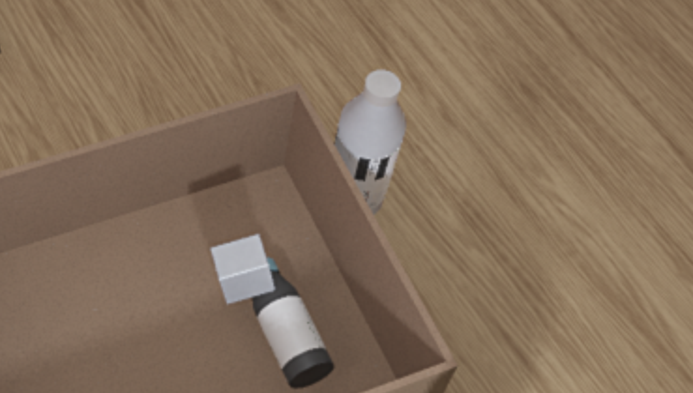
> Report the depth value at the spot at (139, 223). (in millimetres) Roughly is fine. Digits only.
1083
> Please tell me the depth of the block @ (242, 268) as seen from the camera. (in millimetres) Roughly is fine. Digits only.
979
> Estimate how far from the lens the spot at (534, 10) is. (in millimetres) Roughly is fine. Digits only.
1308
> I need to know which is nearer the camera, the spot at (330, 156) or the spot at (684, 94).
spot at (330, 156)
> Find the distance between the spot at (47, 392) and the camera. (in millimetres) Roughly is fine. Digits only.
976
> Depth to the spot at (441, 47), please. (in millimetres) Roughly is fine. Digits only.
1260
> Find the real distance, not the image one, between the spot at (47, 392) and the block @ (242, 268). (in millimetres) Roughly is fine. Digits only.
201
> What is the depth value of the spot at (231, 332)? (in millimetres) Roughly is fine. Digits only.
1034
